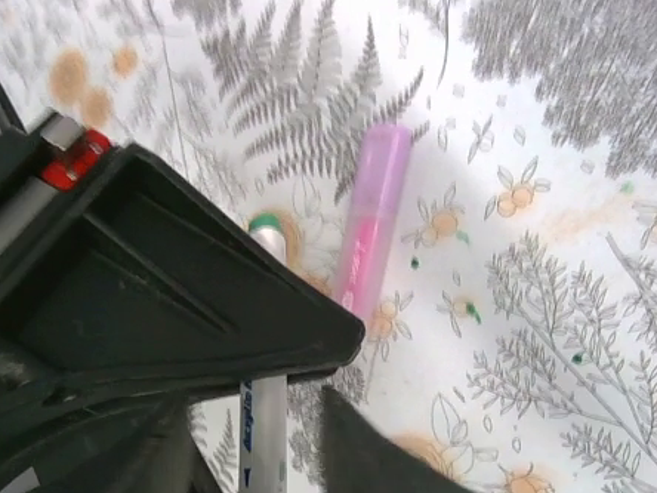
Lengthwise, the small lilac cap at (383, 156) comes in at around 4.4 cm.
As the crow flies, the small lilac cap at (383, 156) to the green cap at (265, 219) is 8.2 cm.
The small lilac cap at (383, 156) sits 28.3 cm from the camera.
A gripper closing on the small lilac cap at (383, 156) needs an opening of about 2.2 cm.
